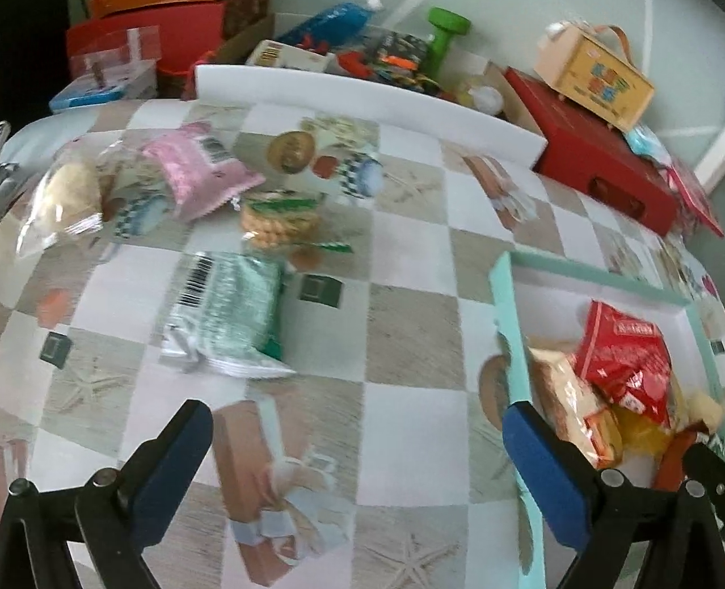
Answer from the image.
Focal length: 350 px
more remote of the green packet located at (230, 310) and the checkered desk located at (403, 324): The checkered desk.
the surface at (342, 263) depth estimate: 0.227 metres.
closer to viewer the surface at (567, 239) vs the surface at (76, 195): The surface at (76, 195).
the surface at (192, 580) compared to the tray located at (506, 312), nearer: The surface at (192, 580).
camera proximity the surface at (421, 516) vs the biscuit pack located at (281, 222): The surface at (421, 516).
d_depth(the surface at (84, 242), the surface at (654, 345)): 0.041 metres.
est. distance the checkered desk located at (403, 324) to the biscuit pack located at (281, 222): 0.095 metres.
